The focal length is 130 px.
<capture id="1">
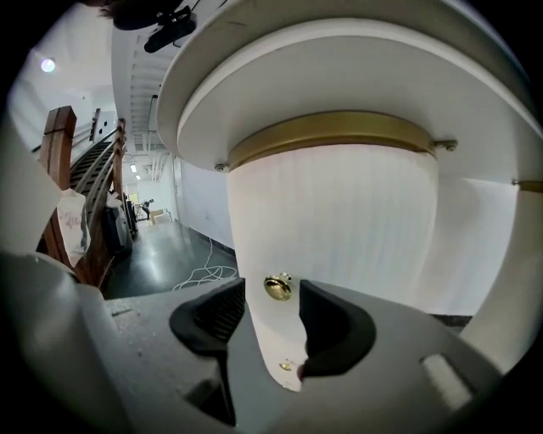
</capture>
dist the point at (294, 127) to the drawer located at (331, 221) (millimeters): 87
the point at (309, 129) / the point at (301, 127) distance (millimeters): 7
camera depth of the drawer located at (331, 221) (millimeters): 100
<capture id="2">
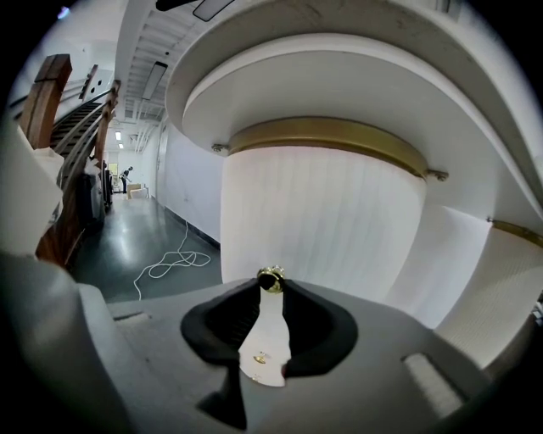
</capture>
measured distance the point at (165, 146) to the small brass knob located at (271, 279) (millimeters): 3073
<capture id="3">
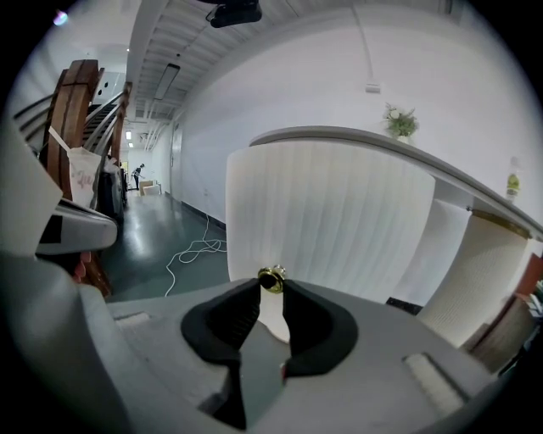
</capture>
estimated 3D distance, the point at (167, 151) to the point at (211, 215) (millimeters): 2990
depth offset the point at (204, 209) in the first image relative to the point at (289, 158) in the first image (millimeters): 1495
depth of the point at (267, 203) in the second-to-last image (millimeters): 119
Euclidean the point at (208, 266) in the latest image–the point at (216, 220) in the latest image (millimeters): 804
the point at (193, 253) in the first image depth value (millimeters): 1430
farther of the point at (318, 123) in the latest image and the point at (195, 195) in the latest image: point at (195, 195) in the latest image
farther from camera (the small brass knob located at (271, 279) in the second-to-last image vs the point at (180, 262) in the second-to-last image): point at (180, 262) in the second-to-last image
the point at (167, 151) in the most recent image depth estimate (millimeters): 2745
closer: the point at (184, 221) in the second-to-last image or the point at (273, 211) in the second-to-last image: point at (273, 211) in the second-to-last image
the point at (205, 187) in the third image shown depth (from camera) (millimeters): 1603
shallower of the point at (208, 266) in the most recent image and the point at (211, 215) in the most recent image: point at (208, 266) in the most recent image
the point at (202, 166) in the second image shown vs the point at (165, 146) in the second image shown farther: point at (165, 146) in the second image shown
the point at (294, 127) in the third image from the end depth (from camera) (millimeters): 98
